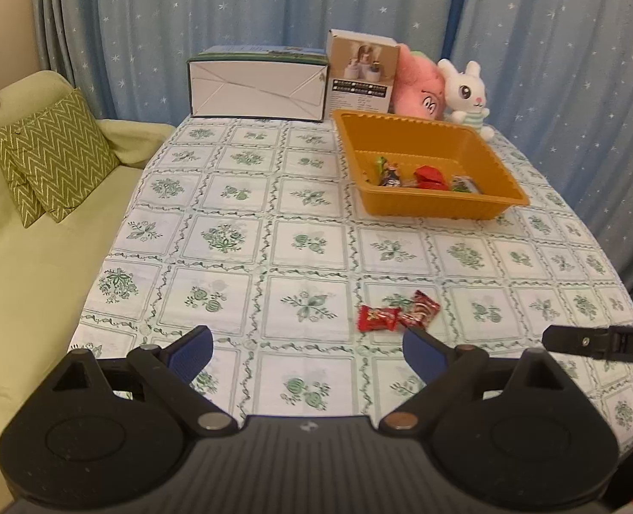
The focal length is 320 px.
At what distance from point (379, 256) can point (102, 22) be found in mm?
1276

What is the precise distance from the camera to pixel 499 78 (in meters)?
0.68

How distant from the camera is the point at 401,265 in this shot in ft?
1.18

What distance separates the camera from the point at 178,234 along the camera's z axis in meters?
0.35

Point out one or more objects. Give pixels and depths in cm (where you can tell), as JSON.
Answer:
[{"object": "pink plush", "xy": [420, 90], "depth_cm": 57.9}, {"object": "tablecloth", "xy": [299, 248], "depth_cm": 36.1}, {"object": "zigzag cushion", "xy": [56, 153], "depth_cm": 75.1}, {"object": "pale green sofa", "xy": [27, 281]}, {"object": "white carton", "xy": [258, 90], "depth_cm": 54.8}, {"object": "orange plastic tray", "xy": [444, 204], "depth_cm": 39.2}]

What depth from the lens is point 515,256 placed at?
391 mm

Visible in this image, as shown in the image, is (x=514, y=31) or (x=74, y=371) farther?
(x=514, y=31)

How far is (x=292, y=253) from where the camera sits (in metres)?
0.35

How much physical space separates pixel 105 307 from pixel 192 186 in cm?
21.4

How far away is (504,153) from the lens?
24.95 inches

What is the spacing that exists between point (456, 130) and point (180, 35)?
90.4 centimetres

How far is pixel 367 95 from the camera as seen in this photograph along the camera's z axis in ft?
1.90

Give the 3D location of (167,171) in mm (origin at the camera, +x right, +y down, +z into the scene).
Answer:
(-226, -130, 436)

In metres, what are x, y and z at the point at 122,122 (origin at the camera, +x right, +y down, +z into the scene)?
(-0.722, -0.501, 0.949)

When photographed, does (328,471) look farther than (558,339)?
No

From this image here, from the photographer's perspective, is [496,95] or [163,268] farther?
[496,95]

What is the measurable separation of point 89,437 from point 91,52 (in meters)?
1.43

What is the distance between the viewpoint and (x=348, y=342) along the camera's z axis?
286 mm
